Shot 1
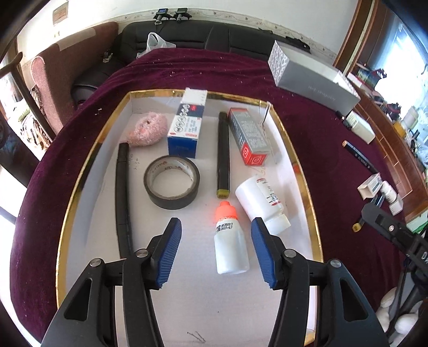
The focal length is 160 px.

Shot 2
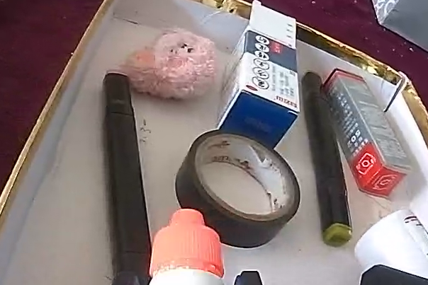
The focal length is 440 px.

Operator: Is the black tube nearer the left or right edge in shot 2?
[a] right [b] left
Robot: a
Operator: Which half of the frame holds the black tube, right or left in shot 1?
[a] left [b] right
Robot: a
